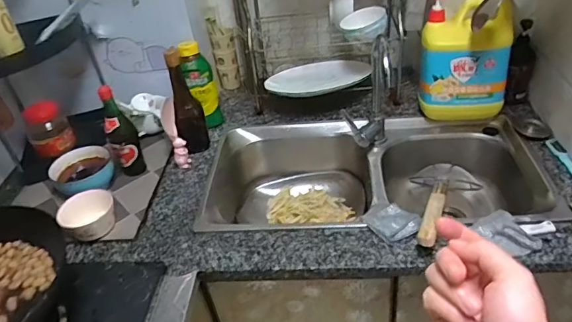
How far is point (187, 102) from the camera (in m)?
1.08
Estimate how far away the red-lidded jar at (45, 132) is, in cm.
114.7
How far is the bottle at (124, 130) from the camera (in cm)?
105.4
